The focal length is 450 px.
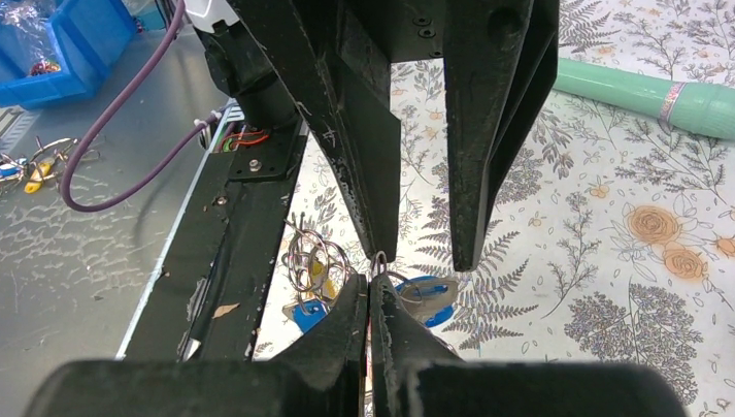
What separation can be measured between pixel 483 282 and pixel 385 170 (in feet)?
0.79

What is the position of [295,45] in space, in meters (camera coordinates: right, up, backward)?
(-0.019, 0.043, -0.120)

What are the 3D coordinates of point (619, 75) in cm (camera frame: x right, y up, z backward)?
(25.2, 13.2, -44.6)

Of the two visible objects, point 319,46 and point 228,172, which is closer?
point 319,46

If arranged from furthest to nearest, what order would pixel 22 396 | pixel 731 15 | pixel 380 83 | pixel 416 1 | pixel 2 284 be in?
pixel 731 15 → pixel 2 284 → pixel 22 396 → pixel 380 83 → pixel 416 1

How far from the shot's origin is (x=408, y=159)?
1.564 ft

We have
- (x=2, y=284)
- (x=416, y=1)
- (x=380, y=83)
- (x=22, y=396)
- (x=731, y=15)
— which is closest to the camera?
(x=416, y=1)

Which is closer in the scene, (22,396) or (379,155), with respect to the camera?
(379,155)

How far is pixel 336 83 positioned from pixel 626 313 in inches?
12.13

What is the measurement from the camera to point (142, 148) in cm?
58.8

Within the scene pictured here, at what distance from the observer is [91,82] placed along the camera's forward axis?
0.68 m

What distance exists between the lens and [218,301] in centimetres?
41.2

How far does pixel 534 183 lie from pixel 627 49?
0.23m

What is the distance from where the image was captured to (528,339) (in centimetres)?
33.3

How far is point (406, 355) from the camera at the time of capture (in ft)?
0.26

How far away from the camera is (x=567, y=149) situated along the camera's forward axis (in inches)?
17.36

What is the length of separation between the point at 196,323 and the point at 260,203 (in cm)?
14.1

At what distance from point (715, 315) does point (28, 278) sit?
0.65 m

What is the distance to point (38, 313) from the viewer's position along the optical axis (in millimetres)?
446

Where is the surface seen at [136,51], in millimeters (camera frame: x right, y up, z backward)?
(-393, 267, -769)

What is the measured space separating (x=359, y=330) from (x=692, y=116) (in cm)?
44.2

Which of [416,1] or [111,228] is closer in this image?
[416,1]

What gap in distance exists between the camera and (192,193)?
510mm
